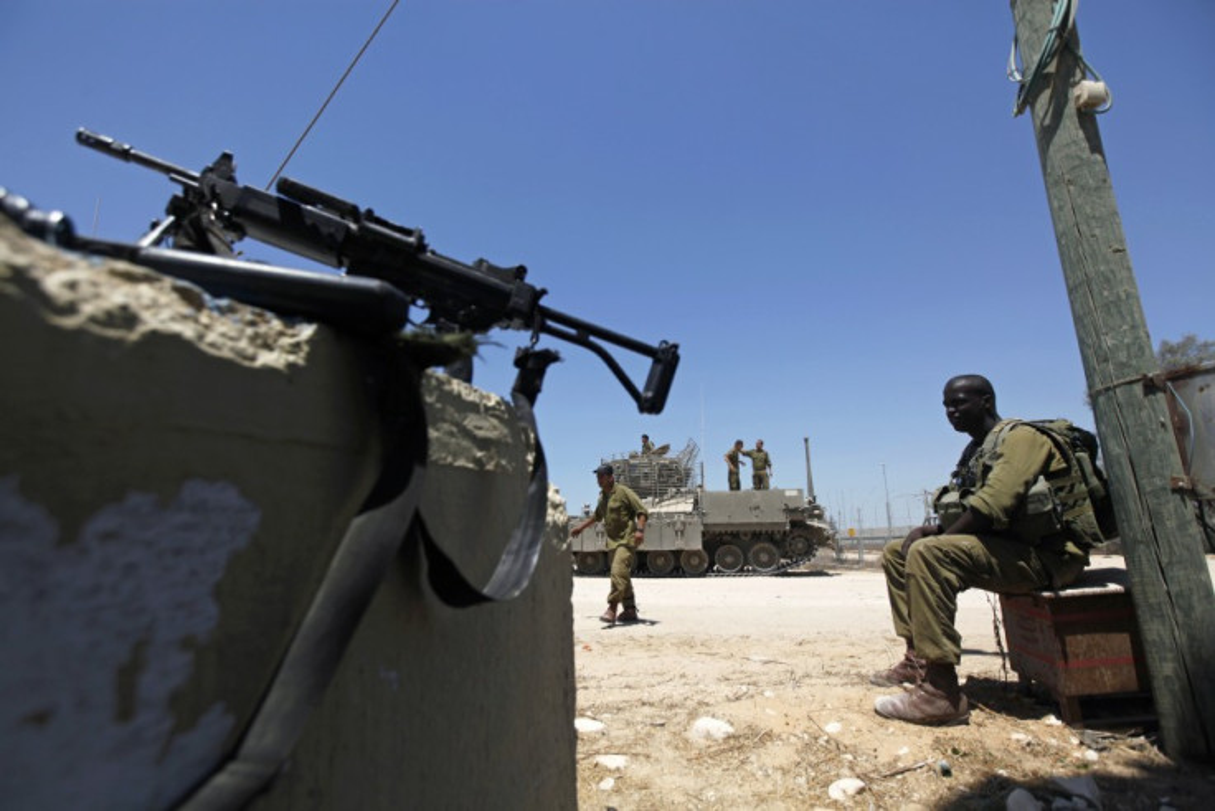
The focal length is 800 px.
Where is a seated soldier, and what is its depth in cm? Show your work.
Position in the image: (979, 547)
Edges: (900, 719), (1032, 428)
Size in pixels = √((1032 - 900)² + (719 - 428)²) = 320 px
Actual size ≈ 106.0 cm
Distance = focal length × actual size / size in pixels = 800 × 106.0 / 320 = 265.0 cm
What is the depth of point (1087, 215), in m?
2.54
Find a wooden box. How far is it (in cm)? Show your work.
Position in the image: (1077, 640)
Edges: (1004, 616), (1143, 661)
Size in pixels = √((1143 - 1004)² + (661 - 616)²) = 146 px
Actual size ≈ 46.3 cm
Distance = focal length × actual size / size in pixels = 800 × 46.3 / 146 = 253.7 cm
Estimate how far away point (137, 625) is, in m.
0.93
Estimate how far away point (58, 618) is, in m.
0.89
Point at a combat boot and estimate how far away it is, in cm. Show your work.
Position in the image: (928, 699)
Edges: (874, 709), (961, 692)
Size in pixels = √((961 - 874)² + (709 - 692)²) = 89 px
Actual size ≈ 28.6 cm
Distance = focal length × actual size / size in pixels = 800 × 28.6 / 89 = 257.1 cm
